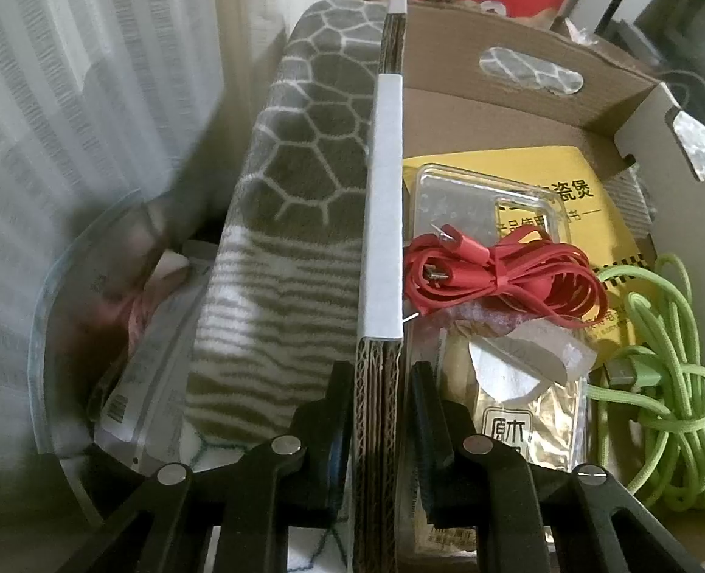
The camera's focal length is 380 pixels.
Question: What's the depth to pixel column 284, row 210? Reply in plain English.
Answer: Relative to the camera, pixel column 284, row 210 sits at a depth of 17.1 centimeters.

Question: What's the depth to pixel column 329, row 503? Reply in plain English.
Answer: Relative to the camera, pixel column 329, row 503 sits at a depth of 6.5 centimeters.

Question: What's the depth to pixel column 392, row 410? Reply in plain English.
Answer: Relative to the camera, pixel column 392, row 410 sits at a depth of 8.7 centimeters.

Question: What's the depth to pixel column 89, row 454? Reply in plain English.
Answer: Relative to the camera, pixel column 89, row 454 sits at a depth of 30.0 centimeters.

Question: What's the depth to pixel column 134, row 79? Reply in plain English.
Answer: Relative to the camera, pixel column 134, row 79 sits at a depth of 26.1 centimeters.

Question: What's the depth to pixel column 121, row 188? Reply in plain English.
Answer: Relative to the camera, pixel column 121, row 188 sits at a depth of 32.9 centimeters.

